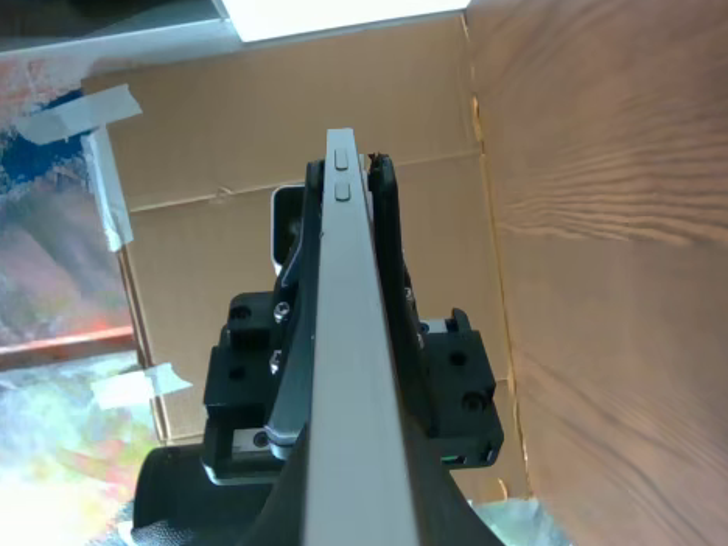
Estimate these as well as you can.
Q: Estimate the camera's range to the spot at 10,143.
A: about 75.1 centimetres
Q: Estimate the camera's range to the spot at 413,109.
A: about 78.0 centimetres
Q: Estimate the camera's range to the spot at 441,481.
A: about 7.2 centimetres
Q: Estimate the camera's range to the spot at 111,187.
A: about 76.6 centimetres
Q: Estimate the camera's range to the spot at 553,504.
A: about 72.7 centimetres
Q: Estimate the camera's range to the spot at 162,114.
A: about 76.1 centimetres
